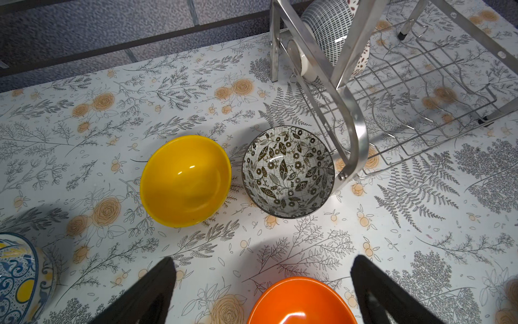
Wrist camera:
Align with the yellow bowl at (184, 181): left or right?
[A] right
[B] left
[B]
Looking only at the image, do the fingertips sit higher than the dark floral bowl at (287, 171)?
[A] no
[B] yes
[A]
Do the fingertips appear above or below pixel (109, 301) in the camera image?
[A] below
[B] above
[B]
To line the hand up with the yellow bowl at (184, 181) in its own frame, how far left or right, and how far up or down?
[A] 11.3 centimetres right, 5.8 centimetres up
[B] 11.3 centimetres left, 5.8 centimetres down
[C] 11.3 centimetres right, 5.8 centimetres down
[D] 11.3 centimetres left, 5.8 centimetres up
[B]
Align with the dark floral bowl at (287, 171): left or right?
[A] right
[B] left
[A]
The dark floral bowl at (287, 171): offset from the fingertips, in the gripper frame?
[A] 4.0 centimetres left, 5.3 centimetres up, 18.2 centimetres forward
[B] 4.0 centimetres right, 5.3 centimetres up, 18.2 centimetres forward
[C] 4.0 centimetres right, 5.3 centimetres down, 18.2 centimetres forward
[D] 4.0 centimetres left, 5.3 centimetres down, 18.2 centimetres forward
[C]
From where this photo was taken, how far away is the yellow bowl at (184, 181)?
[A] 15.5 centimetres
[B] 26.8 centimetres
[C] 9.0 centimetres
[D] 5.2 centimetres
[B]
